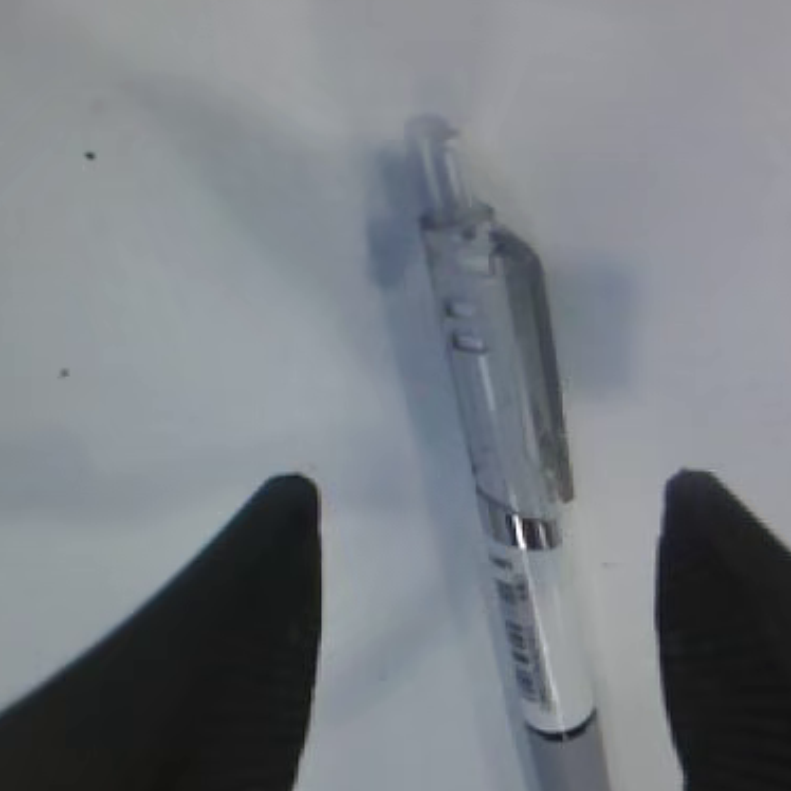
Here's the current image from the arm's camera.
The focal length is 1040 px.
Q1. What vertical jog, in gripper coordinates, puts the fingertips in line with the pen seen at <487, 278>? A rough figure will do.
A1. Up by 2 cm.

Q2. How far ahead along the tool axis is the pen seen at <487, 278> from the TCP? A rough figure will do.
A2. About 3 cm.

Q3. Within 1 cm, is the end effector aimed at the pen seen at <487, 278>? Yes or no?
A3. no

